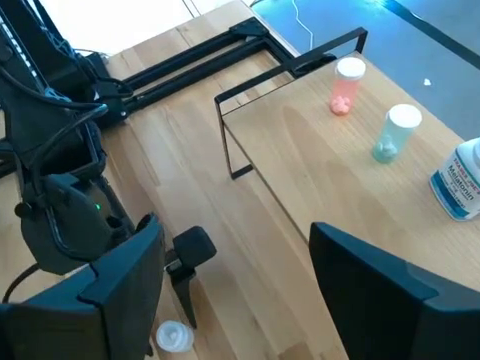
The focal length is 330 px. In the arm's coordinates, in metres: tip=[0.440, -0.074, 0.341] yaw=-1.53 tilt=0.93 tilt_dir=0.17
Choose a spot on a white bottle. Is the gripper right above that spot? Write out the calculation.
White bottle: at (175, 335)
Spot straight below the gripper: (269, 343)
Error right in the image ≈ -0.103 m
Error up in the image ≈ 0.003 m
Image right, in the arm's axes = (cos(yaw), sin(yaw)) = (cos(-1.53), sin(-1.53)) = (0.041, -0.999)
Image up, in the arm's axes = (-sin(yaw), cos(yaw)) = (0.999, 0.041)
Move = error right · image right + error up · image up = -0.103 · (0.041, -0.999) + 0.003 · (0.999, 0.041) = (-0.001, 0.103) m
New position = tip + move = (0.440, -0.074) + (-0.001, 0.103) = (0.439, 0.029) m
Distance to move = √((-0.001)² + 0.103²) = 0.103 m
Lined up (within 0.02 m)? 0.103 ≥ 0.02, so no
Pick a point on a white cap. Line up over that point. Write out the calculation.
White cap: at (350, 66)
Spot straight below the gripper: (269, 343)
Error right in the image ≈ 0.105 m
Error up in the image ≈ 0.224 m
Image right, in the arm's axes = (cos(yaw), sin(yaw)) = (cos(-1.53), sin(-1.53)) = (0.041, -0.999)
Image up, in the arm's axes = (-sin(yaw), cos(yaw)) = (0.999, 0.041)
Move = error right · image right + error up · image up = 0.105 · (0.041, -0.999) + 0.224 · (0.999, 0.041) = (0.228, -0.096) m
New position = tip + move = (0.440, -0.074) + (0.228, -0.096) = (0.668, -0.170) m
Distance to move = √(0.228² + (-0.096)²) = 0.247 m
Lined up already (within 0.02 m)? 0.247 ≥ 0.02, so no
